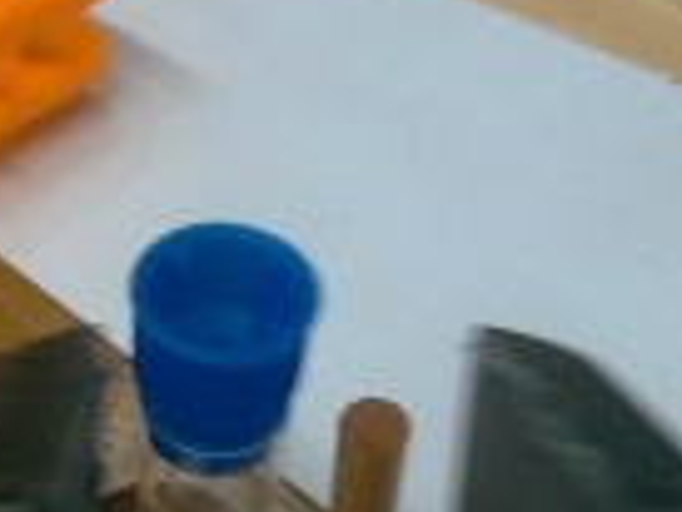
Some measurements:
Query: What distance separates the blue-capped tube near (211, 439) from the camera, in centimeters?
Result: Roughly 7.8 cm.
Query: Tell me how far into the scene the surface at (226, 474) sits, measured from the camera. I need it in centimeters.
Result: Roughly 8.4 cm.
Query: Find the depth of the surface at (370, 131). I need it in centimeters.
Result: Roughly 31.7 cm.
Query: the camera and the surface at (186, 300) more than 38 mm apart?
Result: Yes.
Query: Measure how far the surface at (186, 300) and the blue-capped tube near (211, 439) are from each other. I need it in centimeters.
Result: Roughly 1.1 cm.
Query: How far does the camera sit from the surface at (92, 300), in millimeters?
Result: Roughly 263 mm.
